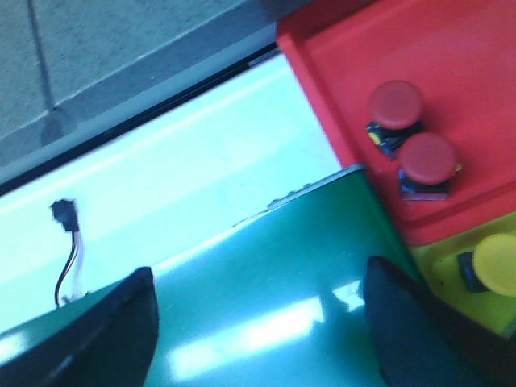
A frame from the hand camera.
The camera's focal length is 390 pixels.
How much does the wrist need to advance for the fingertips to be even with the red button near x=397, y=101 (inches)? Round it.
Around 7 inches

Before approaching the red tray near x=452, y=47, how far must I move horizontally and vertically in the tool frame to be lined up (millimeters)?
Right 176 millimeters, then up 60 millimeters

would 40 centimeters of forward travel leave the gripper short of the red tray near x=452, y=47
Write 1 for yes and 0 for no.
0

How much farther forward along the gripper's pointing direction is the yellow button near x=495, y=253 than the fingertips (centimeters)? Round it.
Around 11 centimeters

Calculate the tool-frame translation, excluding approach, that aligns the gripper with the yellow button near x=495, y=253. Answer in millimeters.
Right 143 millimeters, then down 53 millimeters

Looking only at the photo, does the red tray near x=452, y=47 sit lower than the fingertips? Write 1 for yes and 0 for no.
0

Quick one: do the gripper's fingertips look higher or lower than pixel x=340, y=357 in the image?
Higher

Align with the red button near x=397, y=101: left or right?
Right

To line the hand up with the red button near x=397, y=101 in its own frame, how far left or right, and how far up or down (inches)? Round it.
Right 4 inches, then up 1 inch

